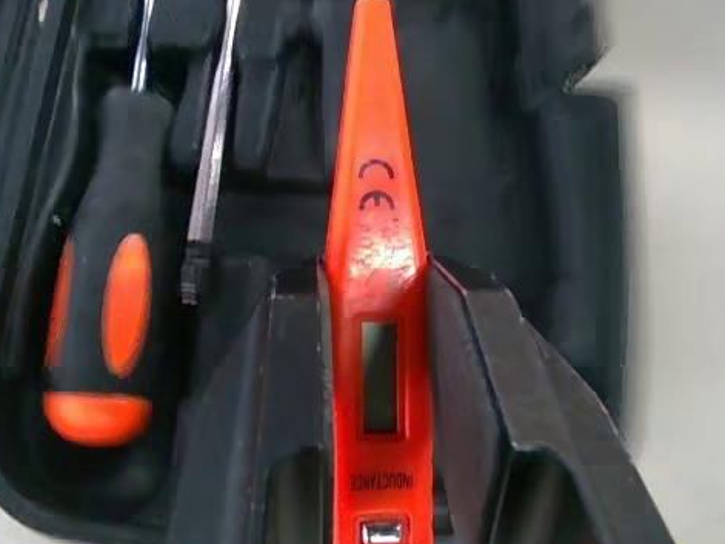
Compare the depth of the long black-and-orange screwdriver at pixel column 117, row 290 and the small orange screwdriver at pixel column 373, row 221. Which is farther? Answer in a sentence. The long black-and-orange screwdriver is further.
Compare the depth of the spot at pixel column 559, row 325 and the spot at pixel column 496, row 509. Which is farther? Answer in a sentence. The spot at pixel column 559, row 325 is further.
Compare the depth of the spot at pixel column 17, row 364 and the spot at pixel column 110, row 73. Which is farther? Answer in a sentence. The spot at pixel column 110, row 73 is further.
